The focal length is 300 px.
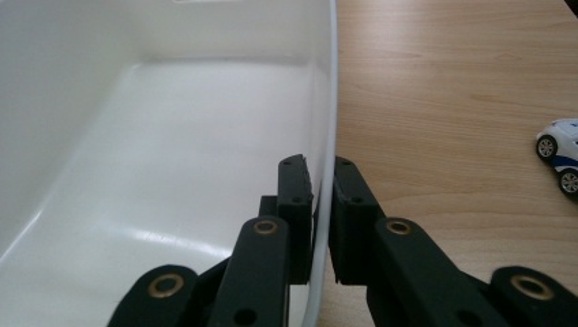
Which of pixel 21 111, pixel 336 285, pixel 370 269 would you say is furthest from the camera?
pixel 21 111

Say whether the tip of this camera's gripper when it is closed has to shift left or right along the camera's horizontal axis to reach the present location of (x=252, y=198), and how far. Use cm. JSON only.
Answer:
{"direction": "left", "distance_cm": 3.2}

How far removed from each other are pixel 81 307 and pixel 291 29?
0.246m

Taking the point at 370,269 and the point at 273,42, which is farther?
the point at 273,42

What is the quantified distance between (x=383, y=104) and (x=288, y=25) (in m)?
0.106

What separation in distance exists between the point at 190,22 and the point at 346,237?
0.860ft

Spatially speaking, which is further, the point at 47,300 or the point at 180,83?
the point at 180,83

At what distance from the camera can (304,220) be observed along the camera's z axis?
7.5 centimetres

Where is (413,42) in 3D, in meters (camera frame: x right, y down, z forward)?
(0.121, -0.117, 0.286)

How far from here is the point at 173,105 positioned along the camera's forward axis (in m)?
0.254

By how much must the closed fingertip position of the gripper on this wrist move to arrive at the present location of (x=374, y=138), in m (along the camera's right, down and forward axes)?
(0.053, -0.025, 0.103)

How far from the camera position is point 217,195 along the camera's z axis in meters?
0.195

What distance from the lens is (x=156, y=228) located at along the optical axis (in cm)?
18.5

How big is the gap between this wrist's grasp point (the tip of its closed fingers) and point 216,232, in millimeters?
92

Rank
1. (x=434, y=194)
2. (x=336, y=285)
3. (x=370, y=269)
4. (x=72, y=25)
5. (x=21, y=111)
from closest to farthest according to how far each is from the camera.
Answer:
(x=370, y=269), (x=336, y=285), (x=434, y=194), (x=21, y=111), (x=72, y=25)

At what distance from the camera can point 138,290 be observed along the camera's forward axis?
54 mm

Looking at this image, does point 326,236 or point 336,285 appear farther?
point 336,285

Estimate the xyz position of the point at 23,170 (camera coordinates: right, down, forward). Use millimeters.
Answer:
(-184, 6, 205)

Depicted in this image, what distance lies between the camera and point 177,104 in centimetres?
25.4

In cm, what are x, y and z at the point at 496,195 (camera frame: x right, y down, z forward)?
(12.8, 2.0, 18.1)

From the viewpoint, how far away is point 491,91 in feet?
0.779

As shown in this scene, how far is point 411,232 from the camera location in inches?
2.70

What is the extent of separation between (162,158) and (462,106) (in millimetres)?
233

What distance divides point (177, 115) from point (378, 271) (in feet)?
0.721

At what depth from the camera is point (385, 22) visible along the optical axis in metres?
0.312

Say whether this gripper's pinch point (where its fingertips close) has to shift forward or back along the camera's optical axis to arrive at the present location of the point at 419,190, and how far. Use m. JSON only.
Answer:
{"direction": "forward", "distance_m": 0.074}
